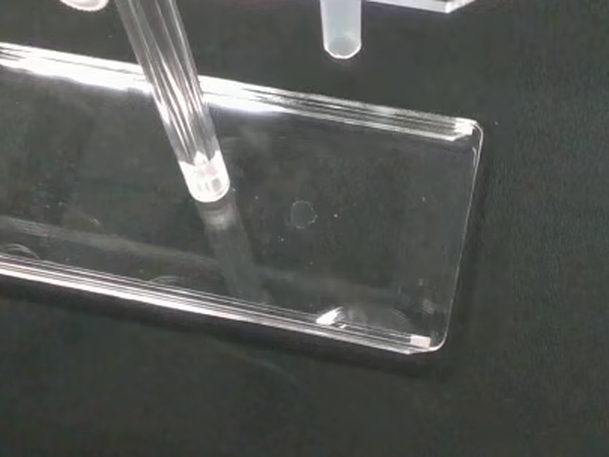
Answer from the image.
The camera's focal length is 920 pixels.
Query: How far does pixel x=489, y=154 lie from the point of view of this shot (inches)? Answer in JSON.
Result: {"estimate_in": 14.1}
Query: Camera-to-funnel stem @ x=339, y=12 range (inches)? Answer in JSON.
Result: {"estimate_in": 9.1}
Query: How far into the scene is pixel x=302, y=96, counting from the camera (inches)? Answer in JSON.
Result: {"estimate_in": 14.7}
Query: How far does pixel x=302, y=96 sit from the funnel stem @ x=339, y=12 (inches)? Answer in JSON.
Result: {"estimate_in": 5.7}
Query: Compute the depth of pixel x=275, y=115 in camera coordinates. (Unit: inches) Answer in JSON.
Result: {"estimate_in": 14.6}
